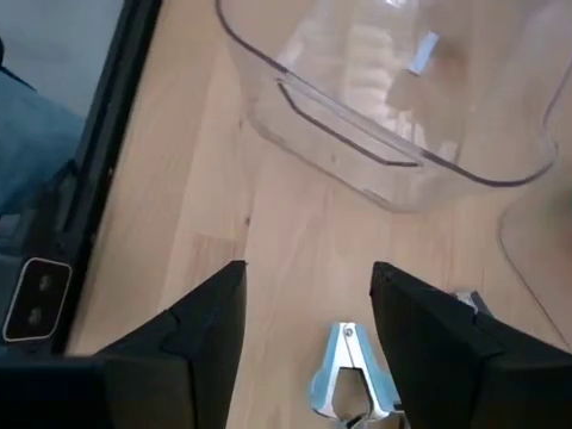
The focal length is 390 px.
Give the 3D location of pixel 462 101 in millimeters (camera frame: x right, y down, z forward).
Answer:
(131, -84, 290)

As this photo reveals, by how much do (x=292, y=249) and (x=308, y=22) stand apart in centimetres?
17.4

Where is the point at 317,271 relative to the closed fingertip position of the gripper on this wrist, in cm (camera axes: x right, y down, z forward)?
(1.3, 1.9, 14.7)

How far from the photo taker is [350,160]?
27.4cm

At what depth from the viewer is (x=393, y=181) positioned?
0.27m

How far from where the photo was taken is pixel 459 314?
2.93 inches

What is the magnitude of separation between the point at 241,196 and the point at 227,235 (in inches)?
1.12

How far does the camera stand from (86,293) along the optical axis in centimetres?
24.2

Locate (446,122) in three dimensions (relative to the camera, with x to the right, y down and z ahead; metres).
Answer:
(0.117, -0.067, 0.285)

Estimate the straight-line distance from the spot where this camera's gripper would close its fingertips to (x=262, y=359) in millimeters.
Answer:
153

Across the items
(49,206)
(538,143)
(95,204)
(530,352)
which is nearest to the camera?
(530,352)

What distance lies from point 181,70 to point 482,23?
236 mm

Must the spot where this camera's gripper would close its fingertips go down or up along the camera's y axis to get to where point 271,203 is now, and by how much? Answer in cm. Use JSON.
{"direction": "up", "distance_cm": 2.6}

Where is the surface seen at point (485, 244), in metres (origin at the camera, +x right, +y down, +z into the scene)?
(0.138, 0.021, 0.271)

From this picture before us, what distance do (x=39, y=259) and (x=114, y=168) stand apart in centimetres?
8.3

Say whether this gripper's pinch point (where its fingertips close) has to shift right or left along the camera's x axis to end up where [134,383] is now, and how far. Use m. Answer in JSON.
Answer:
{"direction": "left", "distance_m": 0.023}

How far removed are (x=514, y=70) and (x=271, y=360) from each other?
0.28 meters

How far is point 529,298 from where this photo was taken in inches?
10.52

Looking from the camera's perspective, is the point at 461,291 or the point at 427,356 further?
the point at 461,291

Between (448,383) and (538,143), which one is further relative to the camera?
(538,143)

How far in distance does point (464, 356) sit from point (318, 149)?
22.0 centimetres

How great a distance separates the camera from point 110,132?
0.855ft

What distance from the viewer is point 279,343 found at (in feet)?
0.80

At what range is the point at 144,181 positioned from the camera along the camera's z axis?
26.0cm

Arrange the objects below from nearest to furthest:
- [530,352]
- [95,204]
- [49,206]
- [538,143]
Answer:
1. [530,352]
2. [49,206]
3. [95,204]
4. [538,143]

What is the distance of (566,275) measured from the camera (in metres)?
0.27

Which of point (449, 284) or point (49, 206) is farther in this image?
point (449, 284)
